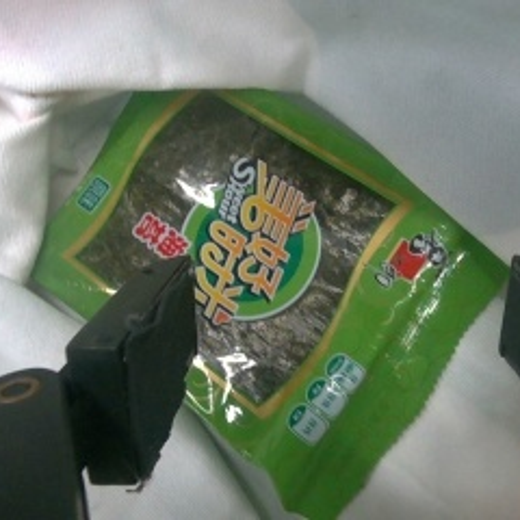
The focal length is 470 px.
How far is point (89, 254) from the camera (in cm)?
16.9
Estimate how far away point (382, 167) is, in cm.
16.3
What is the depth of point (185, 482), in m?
0.146
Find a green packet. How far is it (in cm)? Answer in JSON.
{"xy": [345, 280], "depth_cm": 15.7}
